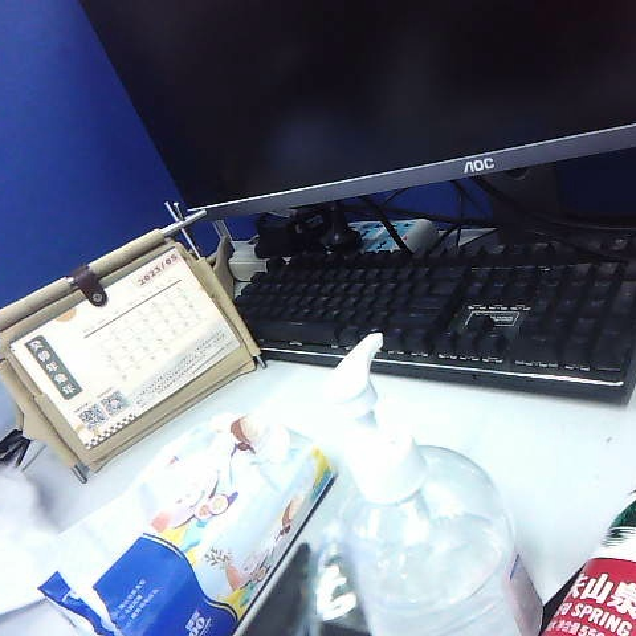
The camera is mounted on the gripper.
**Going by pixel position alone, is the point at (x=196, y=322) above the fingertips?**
Yes.

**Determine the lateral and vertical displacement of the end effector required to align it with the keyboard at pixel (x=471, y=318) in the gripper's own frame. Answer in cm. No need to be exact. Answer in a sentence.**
Go 8 cm right and 17 cm down.

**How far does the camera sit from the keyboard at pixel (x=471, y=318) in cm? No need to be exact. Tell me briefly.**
48 cm, roughly.

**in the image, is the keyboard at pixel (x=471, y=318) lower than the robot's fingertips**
No.

